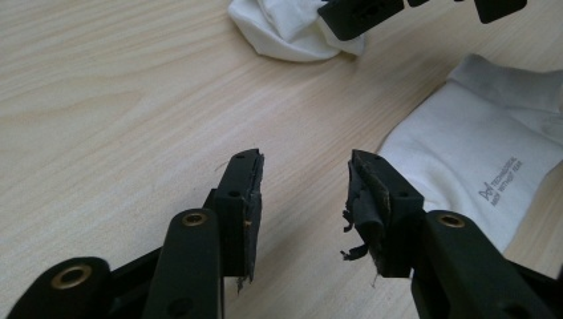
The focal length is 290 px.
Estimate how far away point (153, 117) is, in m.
0.144
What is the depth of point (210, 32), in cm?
18.2
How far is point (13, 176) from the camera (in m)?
0.119
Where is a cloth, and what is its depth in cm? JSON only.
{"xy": [474, 149], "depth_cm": 17.4}
